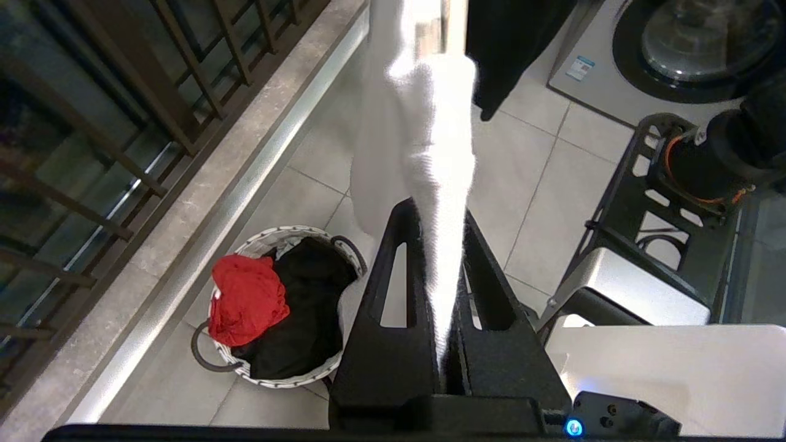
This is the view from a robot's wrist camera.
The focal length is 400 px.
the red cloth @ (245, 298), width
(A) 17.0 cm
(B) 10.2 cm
A
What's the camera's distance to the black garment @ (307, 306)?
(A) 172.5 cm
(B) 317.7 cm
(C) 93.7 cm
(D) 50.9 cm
C
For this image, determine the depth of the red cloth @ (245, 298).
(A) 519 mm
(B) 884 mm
B
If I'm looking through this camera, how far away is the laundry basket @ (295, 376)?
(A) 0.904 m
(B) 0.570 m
A
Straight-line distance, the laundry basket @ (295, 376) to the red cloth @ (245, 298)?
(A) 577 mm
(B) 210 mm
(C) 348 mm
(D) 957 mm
B
